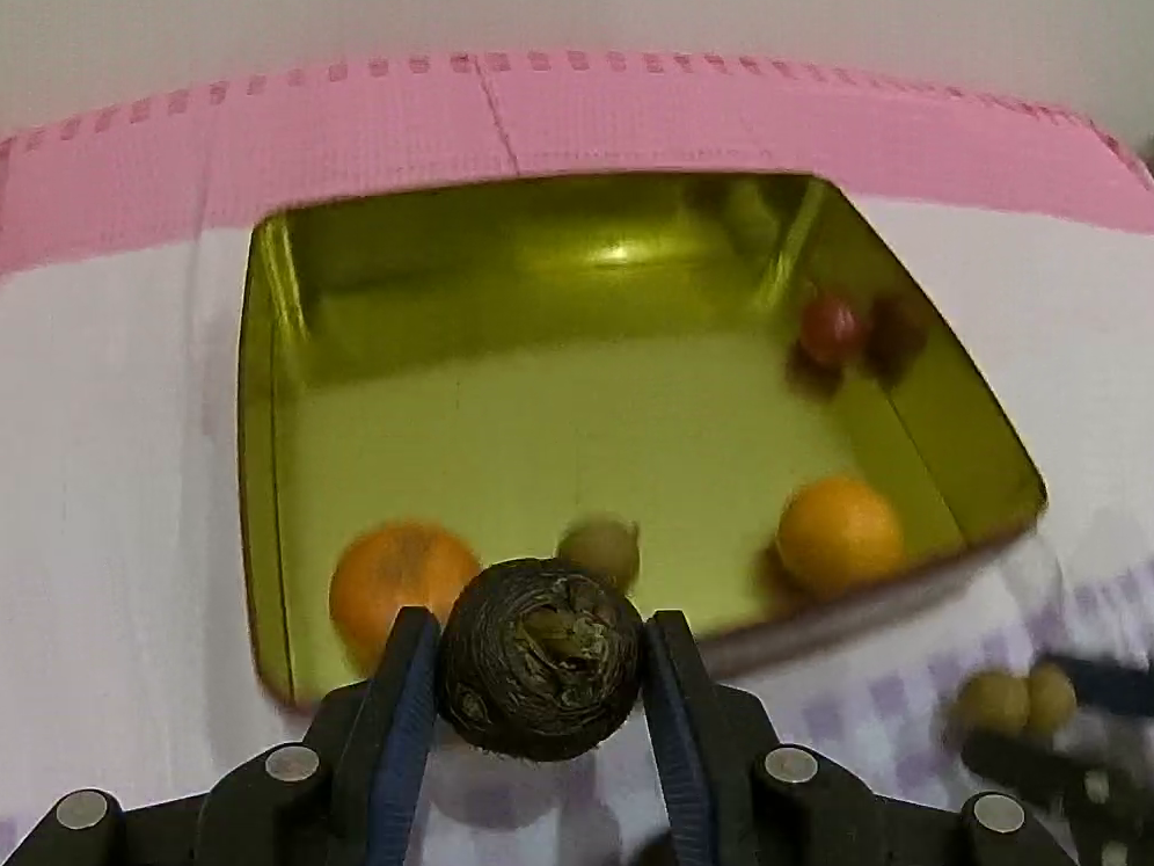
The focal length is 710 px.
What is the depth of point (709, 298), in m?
0.289
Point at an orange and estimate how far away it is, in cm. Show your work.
Pixel: (395, 566)
Edge pixels: (335, 625), (458, 538)
Apparent span = √((458 - 335)² + (625 - 538)²) = 151 px
Actual span ≈ 3.9 cm
Depth = focal length · actual span / apparent span = 710 · 3.9 / 151 = 18.3 cm
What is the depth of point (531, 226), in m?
0.268
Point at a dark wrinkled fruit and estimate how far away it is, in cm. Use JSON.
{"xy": [543, 649], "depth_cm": 10.5}
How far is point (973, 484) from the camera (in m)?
0.220
